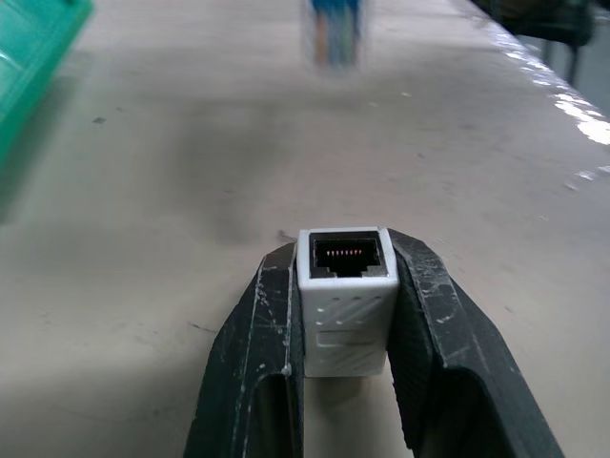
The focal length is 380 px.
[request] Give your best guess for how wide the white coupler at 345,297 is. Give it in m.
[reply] 0.018 m.
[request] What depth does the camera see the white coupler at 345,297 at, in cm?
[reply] 7.3 cm.
